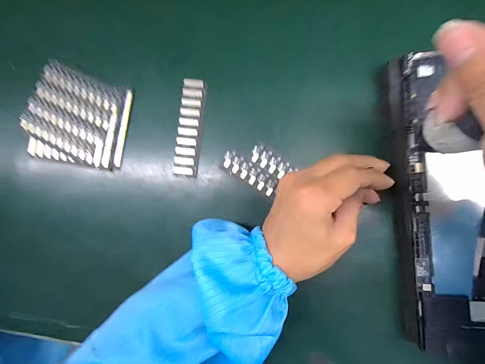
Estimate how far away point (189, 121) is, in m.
0.283
